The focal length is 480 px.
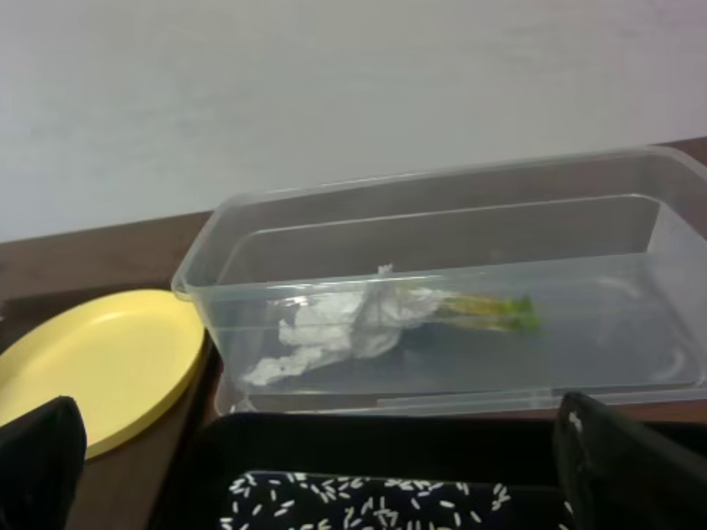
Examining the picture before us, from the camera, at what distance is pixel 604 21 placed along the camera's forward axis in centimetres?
51.4

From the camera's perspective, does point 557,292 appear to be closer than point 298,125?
Yes

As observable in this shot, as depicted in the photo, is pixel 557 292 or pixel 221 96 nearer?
pixel 557 292

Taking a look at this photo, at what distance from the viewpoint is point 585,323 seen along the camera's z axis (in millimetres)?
277

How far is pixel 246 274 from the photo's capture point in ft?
1.19

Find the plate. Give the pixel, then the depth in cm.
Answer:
(84,367), 37.7 cm

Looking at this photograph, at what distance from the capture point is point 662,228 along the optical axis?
33.9cm

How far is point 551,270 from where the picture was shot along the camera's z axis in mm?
257

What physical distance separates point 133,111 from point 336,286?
43.7cm

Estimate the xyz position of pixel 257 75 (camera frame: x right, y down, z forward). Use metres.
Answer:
(-0.112, -0.218, 0.539)

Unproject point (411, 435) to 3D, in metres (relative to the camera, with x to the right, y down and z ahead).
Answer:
(0.030, 0.091, 0.258)

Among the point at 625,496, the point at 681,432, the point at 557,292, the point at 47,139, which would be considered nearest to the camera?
the point at 625,496

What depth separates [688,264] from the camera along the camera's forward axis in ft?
0.82

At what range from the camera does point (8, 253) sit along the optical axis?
2.036 ft

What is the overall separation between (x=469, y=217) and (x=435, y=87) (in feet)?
0.80

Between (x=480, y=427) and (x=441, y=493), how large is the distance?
0.04m

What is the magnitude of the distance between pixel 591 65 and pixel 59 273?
0.65 metres

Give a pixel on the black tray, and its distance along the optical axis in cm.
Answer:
(433, 440), 25.7 cm

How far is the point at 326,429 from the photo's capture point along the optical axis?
0.26m
